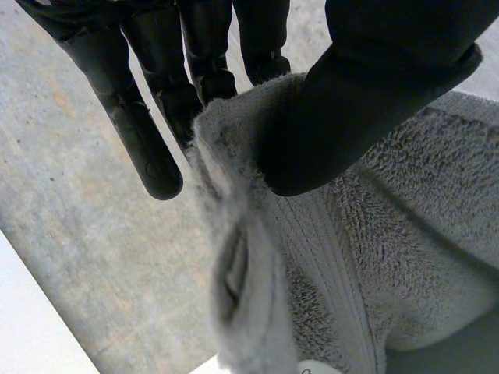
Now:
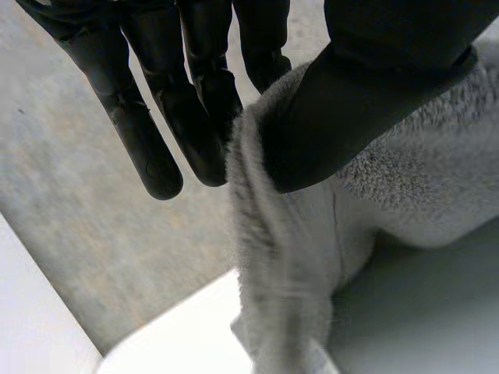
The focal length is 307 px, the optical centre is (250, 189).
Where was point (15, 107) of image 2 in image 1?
[47, 176]
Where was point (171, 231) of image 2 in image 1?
[197, 289]
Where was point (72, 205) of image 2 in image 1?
[100, 267]
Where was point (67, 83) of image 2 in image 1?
[94, 150]
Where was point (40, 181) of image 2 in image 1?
[70, 245]
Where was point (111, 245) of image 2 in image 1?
[138, 304]
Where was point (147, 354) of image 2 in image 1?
out of view
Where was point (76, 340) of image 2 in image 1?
out of view
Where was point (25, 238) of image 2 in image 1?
[57, 301]
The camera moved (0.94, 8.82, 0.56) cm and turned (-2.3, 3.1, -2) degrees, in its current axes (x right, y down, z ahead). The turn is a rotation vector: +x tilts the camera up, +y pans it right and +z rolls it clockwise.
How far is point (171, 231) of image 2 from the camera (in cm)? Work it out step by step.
In image 1: (197, 289)
Lens distortion: small
Without the rotation = (197, 289) rotated by (2.3, -3.1, 2) degrees = (177, 274)
Disparity in y = 274 - 231 = 43 px
Pixels from centre = 274 - 189 = 85 px
Depth = (focal length * move down - pixels from centre * move ahead) / disparity = (307 * 8.82 - 85 * 0.56) / 43 = (2707.74 - 47.6) / 43 = 2660.14 / 43 = 61.9 cm
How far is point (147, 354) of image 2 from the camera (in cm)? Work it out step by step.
In image 1: out of view, so can't triangulate
Estimated depth: about 49.5 cm
